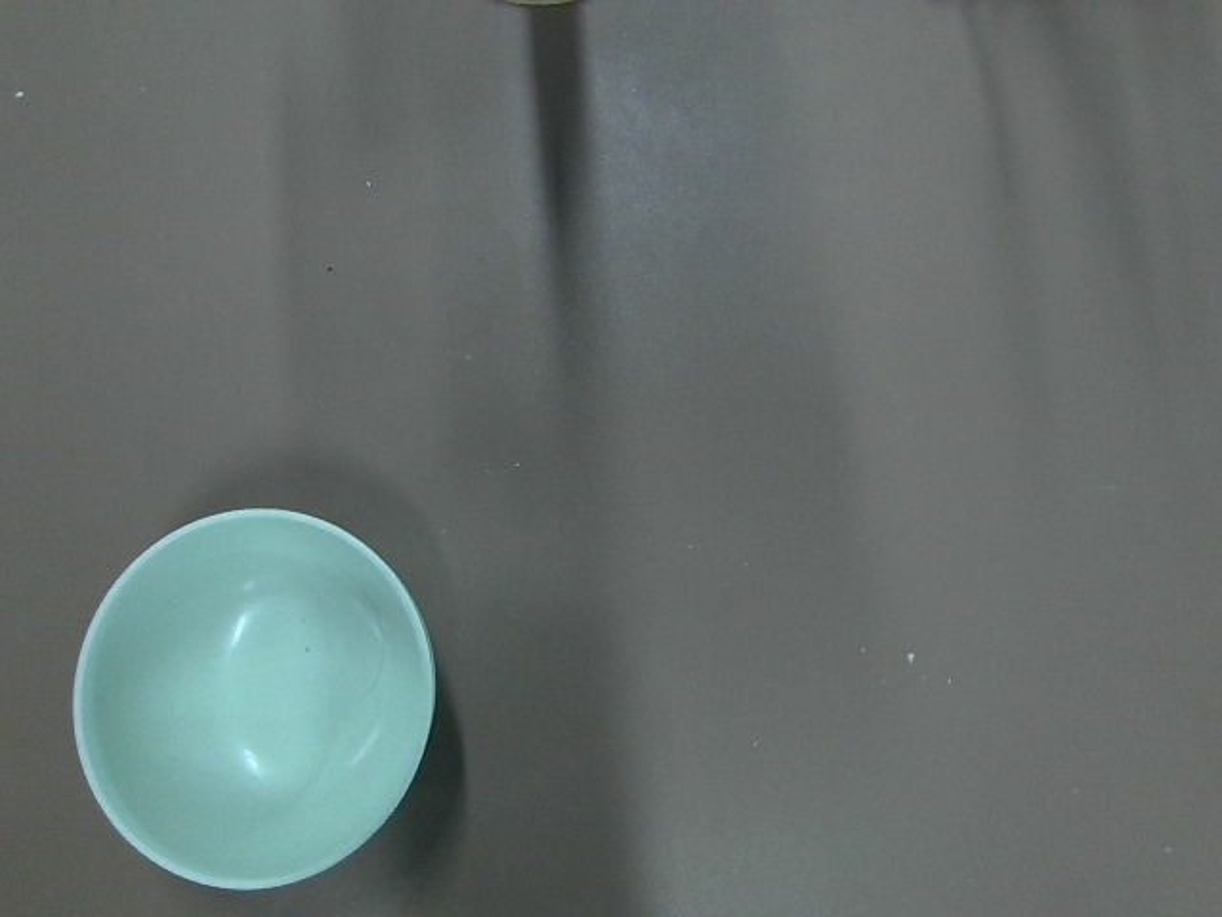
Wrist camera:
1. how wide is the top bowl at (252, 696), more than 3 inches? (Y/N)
Y
